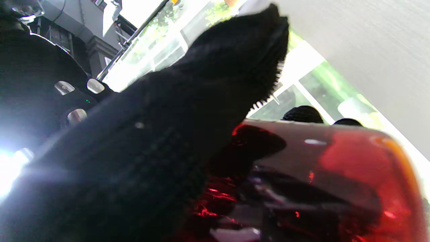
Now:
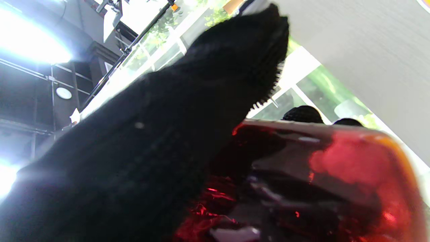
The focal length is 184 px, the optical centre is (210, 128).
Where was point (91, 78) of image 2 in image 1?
[91, 73]
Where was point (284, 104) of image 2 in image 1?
[286, 101]
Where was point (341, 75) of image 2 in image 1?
[346, 71]
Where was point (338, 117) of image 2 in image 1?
[342, 115]
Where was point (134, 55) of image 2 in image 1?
[133, 49]
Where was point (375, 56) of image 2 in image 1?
[383, 50]
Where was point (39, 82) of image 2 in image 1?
hidden
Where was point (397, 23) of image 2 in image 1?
[410, 13]
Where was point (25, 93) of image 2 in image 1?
hidden
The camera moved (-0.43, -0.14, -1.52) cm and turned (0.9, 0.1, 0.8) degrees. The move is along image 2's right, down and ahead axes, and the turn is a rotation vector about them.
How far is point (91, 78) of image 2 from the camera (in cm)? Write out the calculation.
Same point in image 1: (91, 73)
Lens distortion: small
Corrected for the turn = (91, 73) rotated by (-0.9, -0.1, -0.8) degrees = (90, 78)
Shift in x = 90 - 91 = -1 px, too small to triangulate
Estimated depth ≈ 341.9 cm
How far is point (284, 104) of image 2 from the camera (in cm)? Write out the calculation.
Same point in image 1: (286, 101)
Lens distortion: small
Corrected for the turn = (286, 101) rotated by (-0.9, -0.1, -0.8) degrees = (285, 103)
Shift in x = 285 - 284 = 1 px, too small to triangulate
Estimated depth ≈ 52.7 cm
